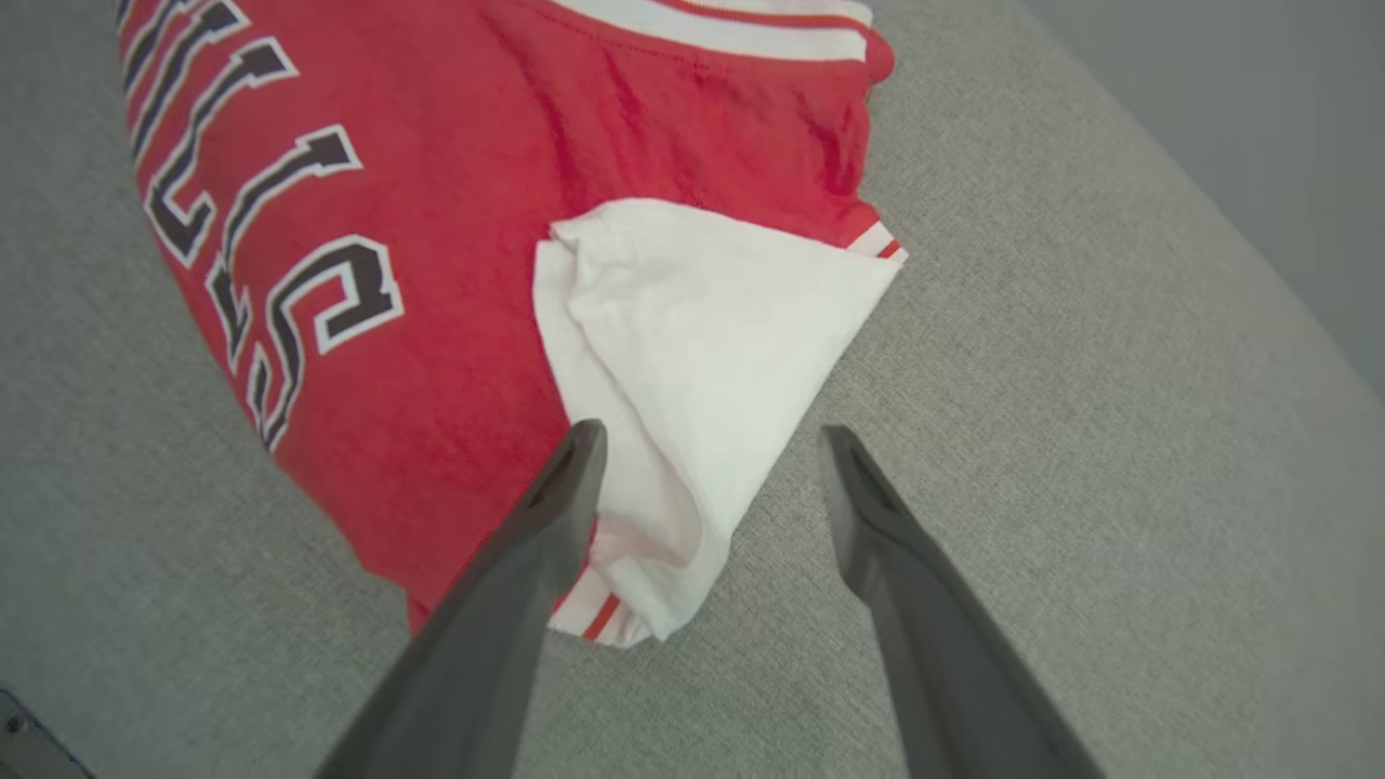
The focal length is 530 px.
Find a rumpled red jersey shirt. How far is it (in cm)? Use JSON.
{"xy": [453, 216], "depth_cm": 12.5}
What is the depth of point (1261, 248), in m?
0.268
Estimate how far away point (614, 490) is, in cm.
12.4
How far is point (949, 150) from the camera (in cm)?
21.2
